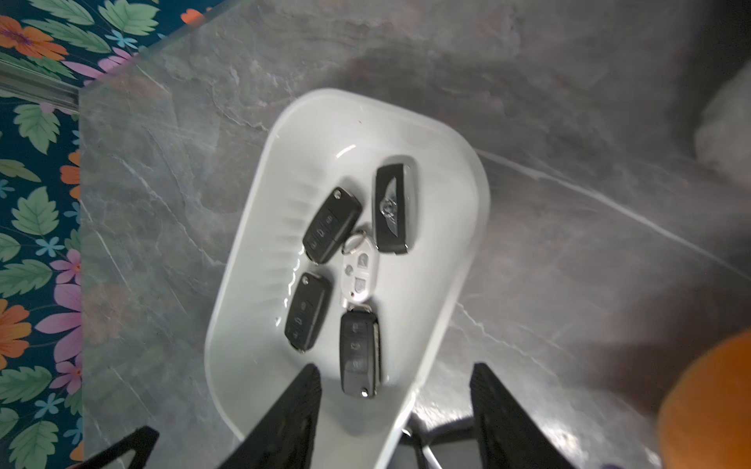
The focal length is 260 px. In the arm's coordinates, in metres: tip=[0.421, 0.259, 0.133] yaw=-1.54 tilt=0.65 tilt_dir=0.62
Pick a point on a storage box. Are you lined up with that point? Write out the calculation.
Storage box: at (239, 353)
Where the gripper would land if it went straight down: (446, 309)
Error right in the image ≈ -0.155 m
Error up in the image ≈ -0.036 m
Image right, in the arm's axes = (cos(yaw), sin(yaw)) = (cos(-1.54), sin(-1.54)) = (0.031, -1.000)
Image up, in the arm's axes = (-sin(yaw), cos(yaw)) = (1.000, 0.031)
Move = error right × image right + error up × image up = -0.155 × (0.031, -1.000) + (-0.036) × (1.000, 0.031) = (-0.041, 0.154) m
New position = tip + move = (0.421, 0.259) + (-0.041, 0.154) = (0.380, 0.413) m
Distance to move = √((-0.041)² + 0.154²) = 0.159 m
Lined up (within 0.02 m)? 0.159 ≥ 0.02, so no
